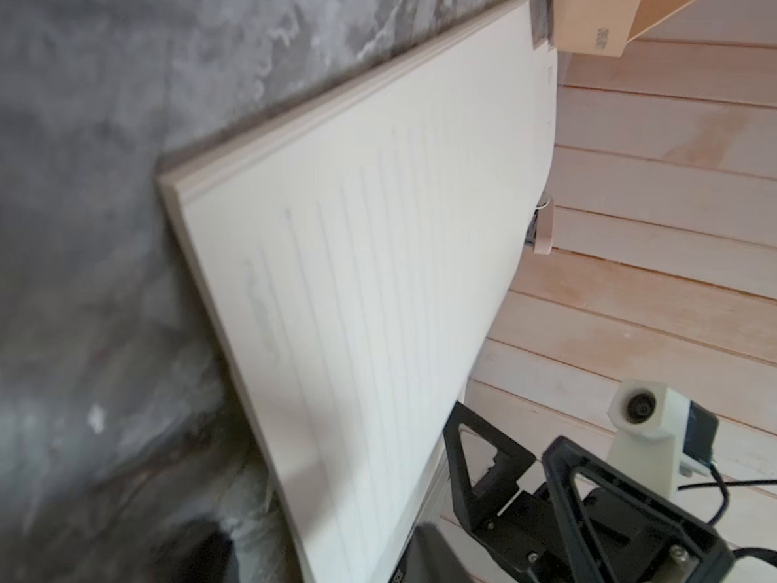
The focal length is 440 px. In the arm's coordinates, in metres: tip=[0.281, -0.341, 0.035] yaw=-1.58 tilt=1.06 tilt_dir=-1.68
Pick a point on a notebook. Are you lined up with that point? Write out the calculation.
Notebook: at (350, 219)
Where the gripper would land, going straight down: (250, 501)
Error right in the image ~ 0.031 m
Error up in the image ~ 0.056 m
Image right, in the arm's axes = (cos(yaw), sin(yaw)) = (cos(-1.58), sin(-1.58)) = (-0.009, -1.000)
Image up, in the arm's axes = (-sin(yaw), cos(yaw)) = (1.000, -0.009)
Move = error right * image right + error up * image up = 0.031 * (-0.009, -1.000) + 0.056 * (1.000, -0.009) = (0.056, -0.032) m
Target = tip + move = (0.281, -0.341) + (0.056, -0.032) = (0.337, -0.373) m
Length of the move = sqrt(0.056**2 + (-0.032)**2) = 0.064 m
Lined up (within 0.02 m)? 0.064 >= 0.02, so no
